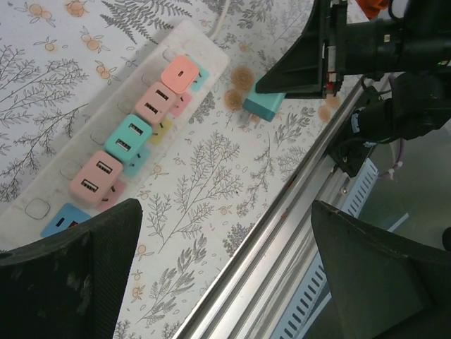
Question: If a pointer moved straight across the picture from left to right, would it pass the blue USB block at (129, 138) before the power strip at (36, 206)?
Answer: no

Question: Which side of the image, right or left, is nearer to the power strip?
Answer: left

